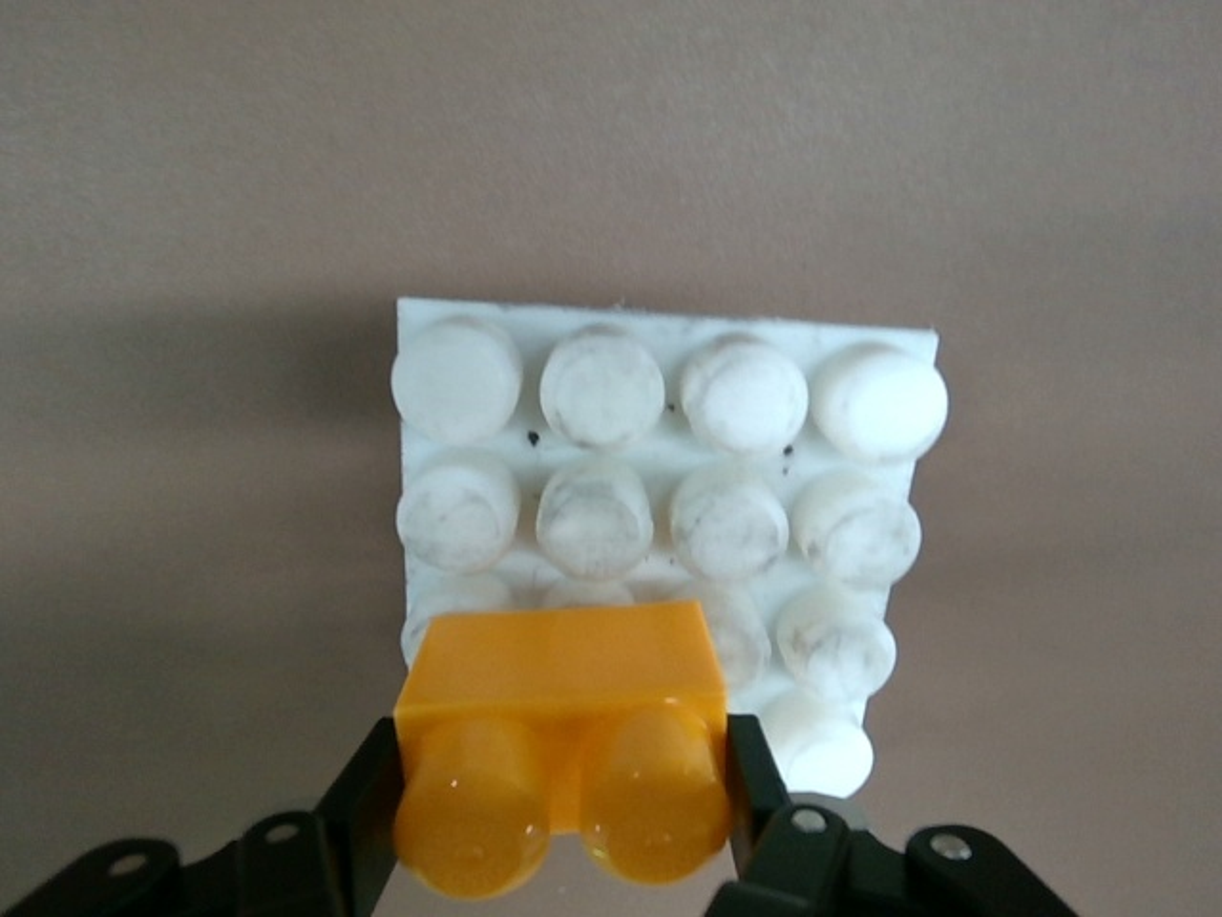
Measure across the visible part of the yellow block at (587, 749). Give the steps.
Physical span ≈ 6.0 cm
Endpoints: (402, 761), (726, 741)
Apparent span = √((726 - 402)² + (761 - 741)²) = 325 px
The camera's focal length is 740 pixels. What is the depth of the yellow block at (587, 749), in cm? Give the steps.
Distance = focal length · physical span / apparent span = 740 · 6.0 / 325 = 13.7 cm
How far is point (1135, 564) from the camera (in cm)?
19.8
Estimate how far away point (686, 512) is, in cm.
16.2
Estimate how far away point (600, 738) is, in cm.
13.4
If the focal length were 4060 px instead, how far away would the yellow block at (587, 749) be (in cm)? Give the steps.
Distance = focal length · physical span / apparent span = 4060 · 6.0 / 325 = 75.0 cm
